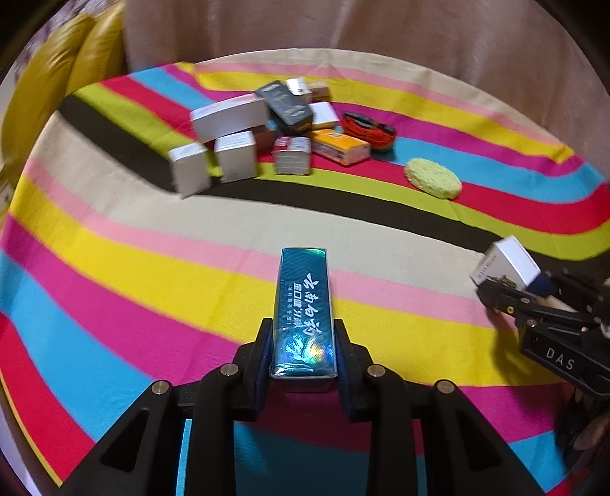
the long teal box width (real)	0.027 meters
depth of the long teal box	0.111 meters
